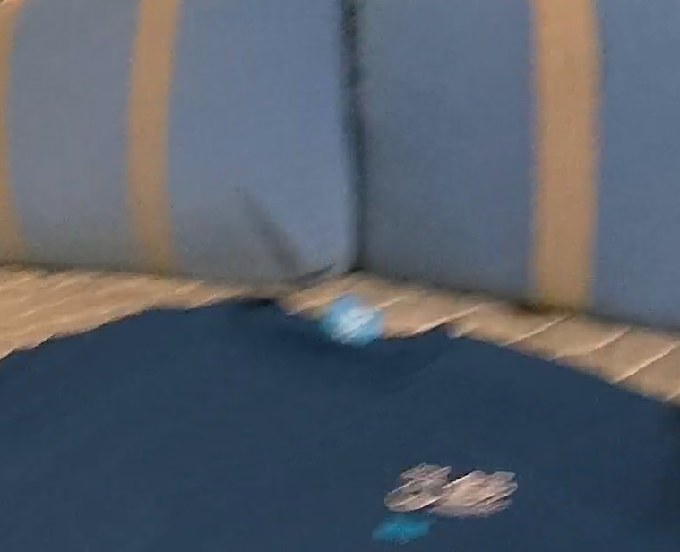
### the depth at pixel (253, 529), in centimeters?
34.6 cm

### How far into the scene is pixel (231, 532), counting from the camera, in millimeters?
341 mm

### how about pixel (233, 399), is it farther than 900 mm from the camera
No

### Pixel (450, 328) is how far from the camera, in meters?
0.496 m

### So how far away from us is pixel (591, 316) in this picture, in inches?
20.6 in

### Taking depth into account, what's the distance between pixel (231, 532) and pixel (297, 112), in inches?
14.9 in

